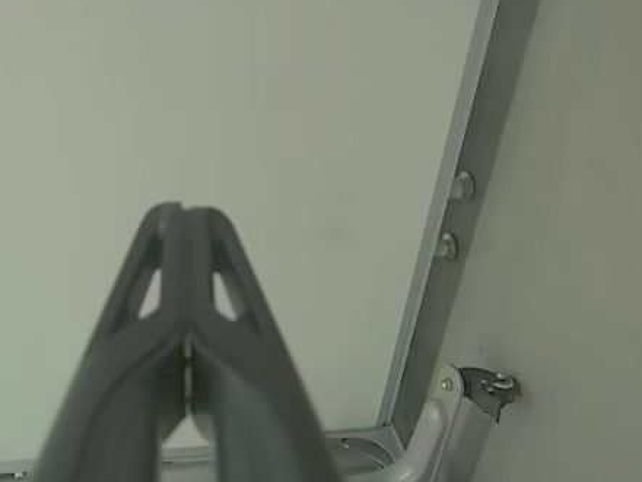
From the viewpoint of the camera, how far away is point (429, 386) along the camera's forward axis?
3.664ft

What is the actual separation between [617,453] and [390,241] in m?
0.312

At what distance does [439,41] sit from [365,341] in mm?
412

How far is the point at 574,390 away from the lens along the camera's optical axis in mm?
817

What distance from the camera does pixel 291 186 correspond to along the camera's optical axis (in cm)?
82.5

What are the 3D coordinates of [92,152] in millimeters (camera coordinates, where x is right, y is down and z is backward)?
(-237, -91, -723)

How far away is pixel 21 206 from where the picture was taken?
729mm

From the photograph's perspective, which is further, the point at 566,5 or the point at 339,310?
the point at 339,310

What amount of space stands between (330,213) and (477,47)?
242 millimetres

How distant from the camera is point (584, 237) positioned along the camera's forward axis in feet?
2.562

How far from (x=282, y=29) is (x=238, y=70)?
0.196 ft

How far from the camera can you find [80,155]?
28.35 inches

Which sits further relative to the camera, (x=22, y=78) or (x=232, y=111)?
(x=232, y=111)

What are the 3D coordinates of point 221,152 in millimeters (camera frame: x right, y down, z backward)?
(-107, -95, -772)

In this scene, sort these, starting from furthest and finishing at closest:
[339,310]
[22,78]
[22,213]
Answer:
[339,310] → [22,213] → [22,78]

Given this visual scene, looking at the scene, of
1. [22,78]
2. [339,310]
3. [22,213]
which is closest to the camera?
[22,78]

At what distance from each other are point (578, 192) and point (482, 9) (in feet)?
0.678

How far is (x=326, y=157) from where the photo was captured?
2.684 ft

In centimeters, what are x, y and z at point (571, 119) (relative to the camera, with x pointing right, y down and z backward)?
(24.7, -12.5, -78.5)

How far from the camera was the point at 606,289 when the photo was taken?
0.761 metres

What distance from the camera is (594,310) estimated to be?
0.780 meters

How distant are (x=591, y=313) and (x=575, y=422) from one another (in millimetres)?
121
